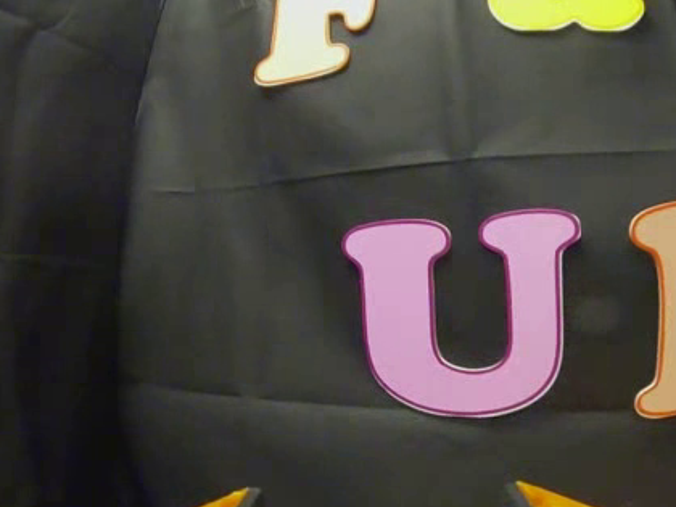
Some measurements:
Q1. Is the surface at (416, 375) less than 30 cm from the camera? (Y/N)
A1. N.

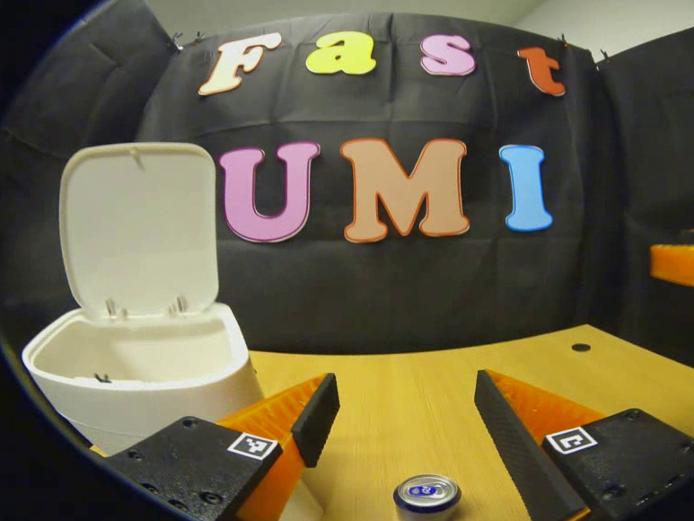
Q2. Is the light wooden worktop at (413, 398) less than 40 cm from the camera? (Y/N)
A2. N.

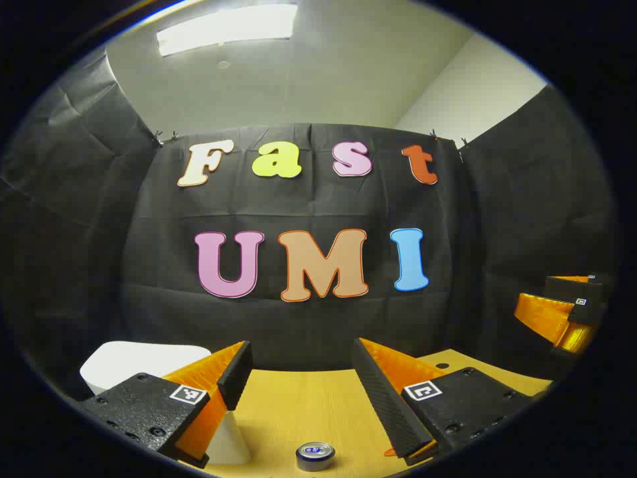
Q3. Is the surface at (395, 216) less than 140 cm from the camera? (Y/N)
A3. Y.

